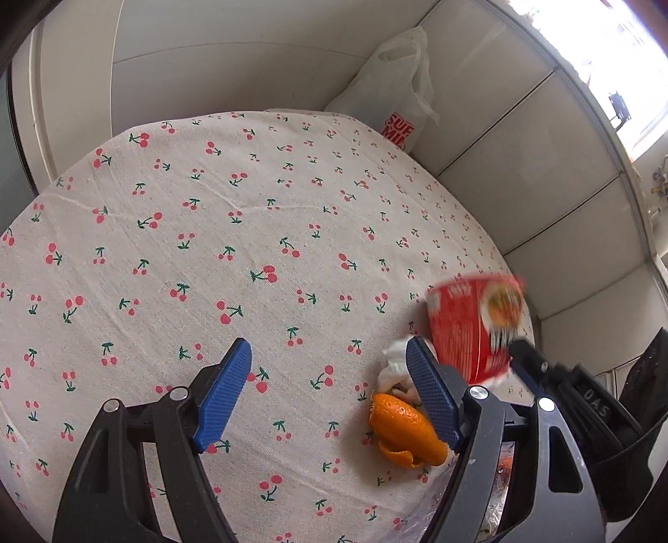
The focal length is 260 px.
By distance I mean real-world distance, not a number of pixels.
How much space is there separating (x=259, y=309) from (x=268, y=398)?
5.3 cm

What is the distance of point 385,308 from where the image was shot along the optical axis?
19.8 centimetres

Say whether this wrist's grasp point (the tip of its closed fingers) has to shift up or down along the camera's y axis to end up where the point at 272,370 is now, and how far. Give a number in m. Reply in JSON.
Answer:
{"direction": "down", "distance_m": 0.019}

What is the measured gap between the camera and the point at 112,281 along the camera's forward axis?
0.360 ft

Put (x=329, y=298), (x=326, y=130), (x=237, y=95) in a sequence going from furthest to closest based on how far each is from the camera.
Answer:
1. (x=237, y=95)
2. (x=326, y=130)
3. (x=329, y=298)

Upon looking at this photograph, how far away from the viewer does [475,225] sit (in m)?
0.37

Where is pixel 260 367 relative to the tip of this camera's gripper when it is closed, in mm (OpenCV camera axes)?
(-38, 16, 5)

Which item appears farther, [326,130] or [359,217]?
[326,130]

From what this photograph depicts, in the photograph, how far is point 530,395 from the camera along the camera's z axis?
27.0 cm

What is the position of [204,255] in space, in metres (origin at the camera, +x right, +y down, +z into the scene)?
(-0.077, -0.013, 0.147)

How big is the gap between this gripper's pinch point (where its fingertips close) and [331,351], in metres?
0.03

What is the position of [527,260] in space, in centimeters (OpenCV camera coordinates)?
(76.2, -6.5, 77.4)

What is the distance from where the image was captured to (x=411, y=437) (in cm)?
13.2

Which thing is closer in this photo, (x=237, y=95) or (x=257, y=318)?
(x=257, y=318)

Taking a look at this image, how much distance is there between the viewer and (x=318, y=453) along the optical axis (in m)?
0.13

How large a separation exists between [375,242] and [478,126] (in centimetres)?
72.3

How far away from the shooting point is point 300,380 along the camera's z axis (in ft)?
0.47

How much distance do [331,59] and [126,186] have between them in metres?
0.55

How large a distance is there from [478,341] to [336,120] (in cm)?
30.7

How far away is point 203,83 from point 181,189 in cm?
26.5

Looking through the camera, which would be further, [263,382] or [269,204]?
[269,204]

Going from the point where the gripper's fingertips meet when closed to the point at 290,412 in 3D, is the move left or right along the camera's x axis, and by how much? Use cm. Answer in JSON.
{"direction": "left", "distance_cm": 2.2}

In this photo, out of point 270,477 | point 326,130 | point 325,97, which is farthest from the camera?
point 325,97

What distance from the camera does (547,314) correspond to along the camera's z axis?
2.721 feet

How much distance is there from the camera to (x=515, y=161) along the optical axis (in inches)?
23.76

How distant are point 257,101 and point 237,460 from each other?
545 mm

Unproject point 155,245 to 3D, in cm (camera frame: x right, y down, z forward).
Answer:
(-10.7, -1.9, 13.2)
